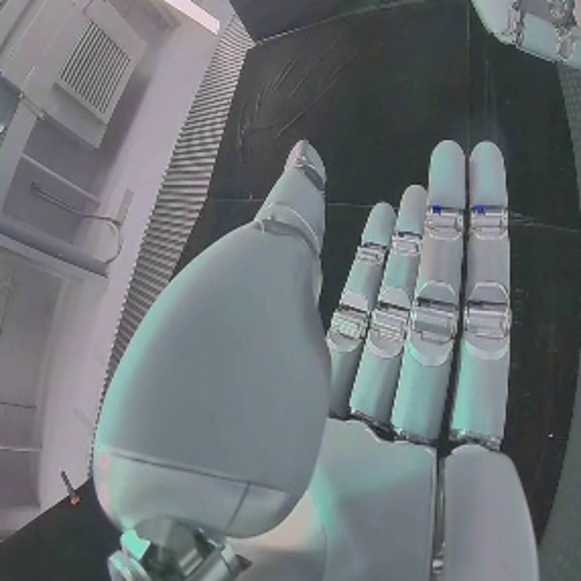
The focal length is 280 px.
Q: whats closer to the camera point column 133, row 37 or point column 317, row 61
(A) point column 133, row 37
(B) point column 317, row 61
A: B
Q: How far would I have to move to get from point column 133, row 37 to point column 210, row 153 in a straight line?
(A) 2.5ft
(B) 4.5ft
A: B
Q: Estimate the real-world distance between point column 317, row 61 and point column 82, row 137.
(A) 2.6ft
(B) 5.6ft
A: B
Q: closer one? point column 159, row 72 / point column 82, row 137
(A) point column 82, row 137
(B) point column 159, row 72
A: A
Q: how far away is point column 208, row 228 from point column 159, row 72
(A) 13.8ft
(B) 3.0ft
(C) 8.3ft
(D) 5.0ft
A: D
